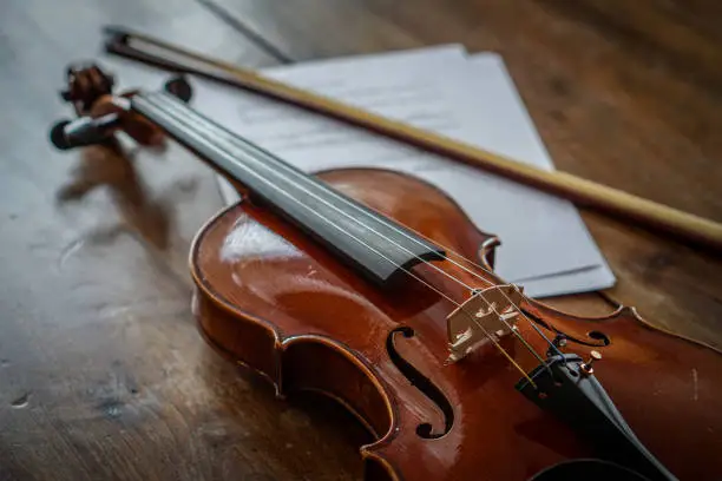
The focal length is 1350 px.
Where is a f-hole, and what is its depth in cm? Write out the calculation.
Location: (420, 386)
Opposite edges: (392, 330), (445, 433)
Apparent size = √((445 − 392)² + (433 − 330)²) = 116 px
Real size ≈ 5.6 cm
Distance = focal length × real size ÷ apparent size = 1350 × 5.6 ÷ 116 = 65.2 cm
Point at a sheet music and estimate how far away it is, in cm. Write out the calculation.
Location: (446, 112)
Opposite edges: (195, 84), (612, 275)
Apparent size = √((612 − 195)² + (275 − 84)²) = 459 px
Real size ≈ 30.1 cm
Distance = focal length × real size ÷ apparent size = 1350 × 30.1 ÷ 459 = 88.5 cm
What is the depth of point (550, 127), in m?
0.900
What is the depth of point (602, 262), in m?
0.801
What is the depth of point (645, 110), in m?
0.910
